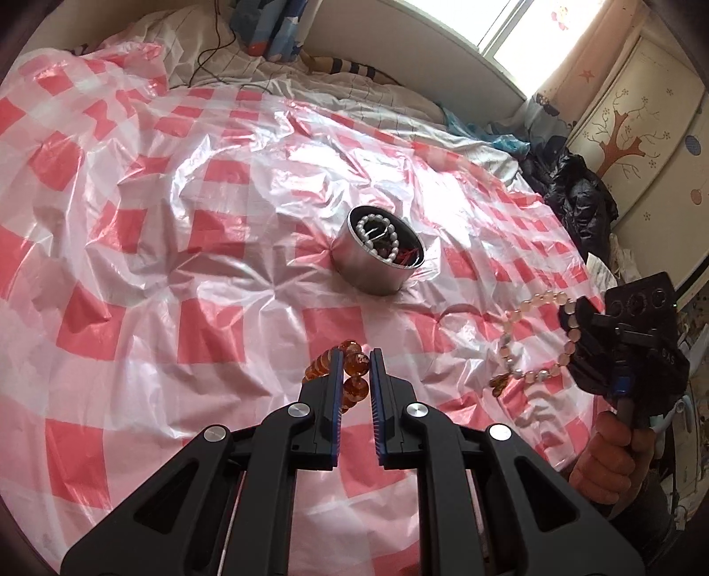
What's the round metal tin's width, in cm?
Just about 8.9 cm.
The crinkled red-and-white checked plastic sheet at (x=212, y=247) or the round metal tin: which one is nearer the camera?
The crinkled red-and-white checked plastic sheet sits closer.
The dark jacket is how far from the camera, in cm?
The dark jacket sits about 76.2 cm away.
